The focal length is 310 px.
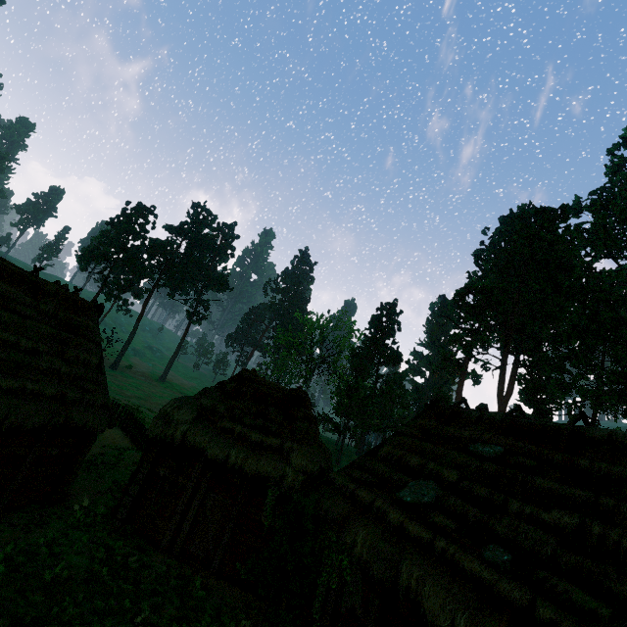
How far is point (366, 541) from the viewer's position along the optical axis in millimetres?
7375

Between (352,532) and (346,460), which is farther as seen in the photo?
(346,460)

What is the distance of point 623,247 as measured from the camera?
1526 inches

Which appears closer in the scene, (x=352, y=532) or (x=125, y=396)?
(x=352, y=532)

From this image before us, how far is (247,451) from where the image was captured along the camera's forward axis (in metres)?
10.9

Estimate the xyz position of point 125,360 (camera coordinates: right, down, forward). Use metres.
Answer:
(-41.11, 10.20, 68.69)

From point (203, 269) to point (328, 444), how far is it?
134ft

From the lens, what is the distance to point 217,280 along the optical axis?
6194 centimetres

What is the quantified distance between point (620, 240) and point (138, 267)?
71354 mm

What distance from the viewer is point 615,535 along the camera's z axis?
212 inches

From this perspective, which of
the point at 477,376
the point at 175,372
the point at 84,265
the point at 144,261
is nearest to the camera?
the point at 477,376

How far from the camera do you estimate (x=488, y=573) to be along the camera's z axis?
18.1 ft

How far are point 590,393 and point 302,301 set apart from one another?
57.3m

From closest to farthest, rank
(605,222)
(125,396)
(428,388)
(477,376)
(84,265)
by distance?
1. (477,376)
2. (125,396)
3. (605,222)
4. (84,265)
5. (428,388)

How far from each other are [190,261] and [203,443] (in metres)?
55.7

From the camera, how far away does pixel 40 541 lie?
8930 mm

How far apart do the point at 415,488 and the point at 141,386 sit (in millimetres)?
48730

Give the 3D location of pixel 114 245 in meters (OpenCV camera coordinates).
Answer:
(-35.55, -12.14, 55.91)

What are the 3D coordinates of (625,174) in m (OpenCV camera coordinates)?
(46.90, -20.84, 47.12)

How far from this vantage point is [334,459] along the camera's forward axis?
41.8 metres

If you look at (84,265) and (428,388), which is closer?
(84,265)

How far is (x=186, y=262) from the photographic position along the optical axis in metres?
63.9

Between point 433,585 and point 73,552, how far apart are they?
9835 millimetres
